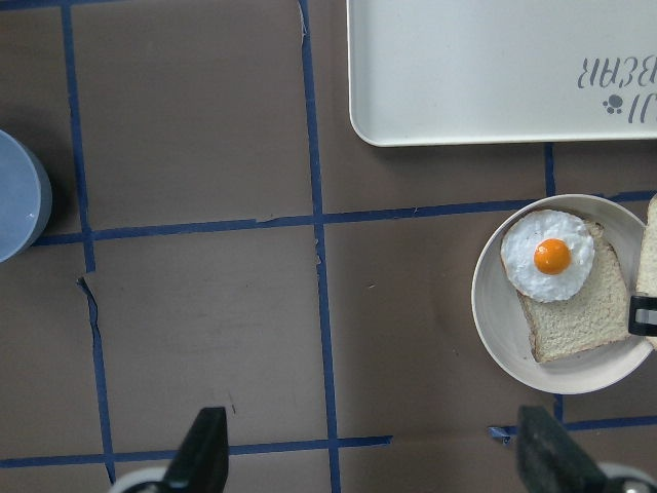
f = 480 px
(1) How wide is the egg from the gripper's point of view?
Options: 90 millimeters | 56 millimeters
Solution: 90 millimeters
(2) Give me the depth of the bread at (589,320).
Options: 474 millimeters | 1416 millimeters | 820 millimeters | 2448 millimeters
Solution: 474 millimeters
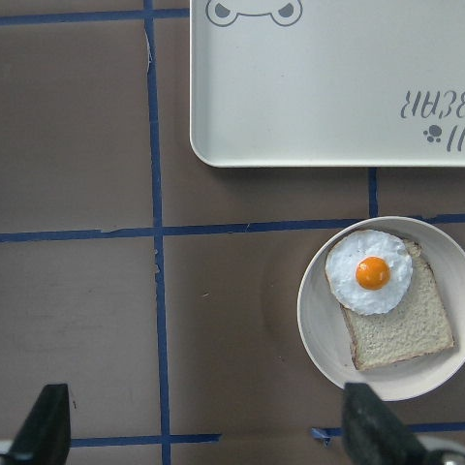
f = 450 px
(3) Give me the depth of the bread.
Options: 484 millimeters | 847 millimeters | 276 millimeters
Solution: 484 millimeters
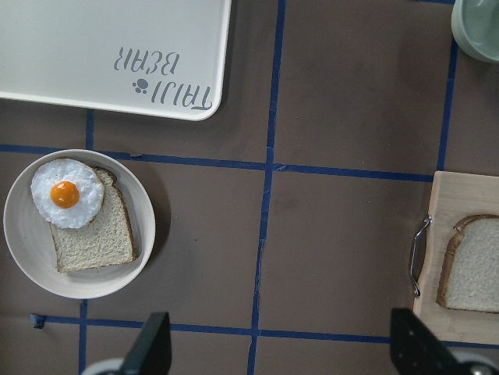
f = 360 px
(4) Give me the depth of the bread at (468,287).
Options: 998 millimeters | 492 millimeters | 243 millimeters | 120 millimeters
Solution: 492 millimeters
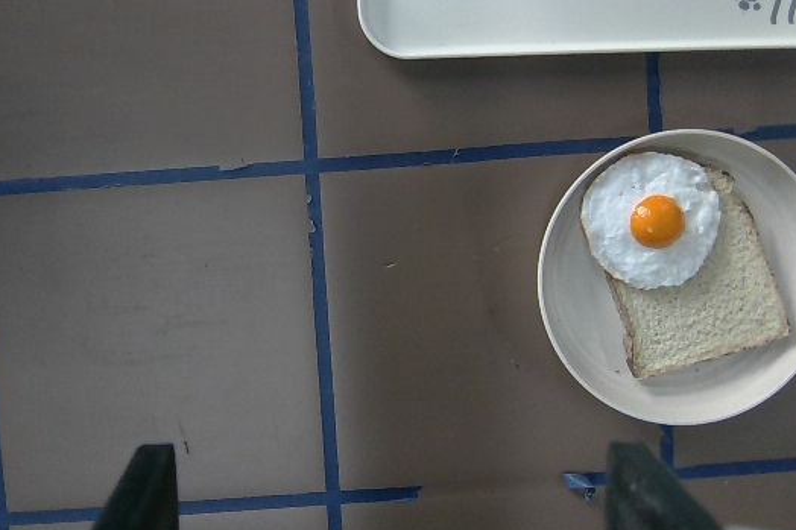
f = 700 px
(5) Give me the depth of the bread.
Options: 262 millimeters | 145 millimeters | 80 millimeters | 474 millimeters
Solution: 474 millimeters
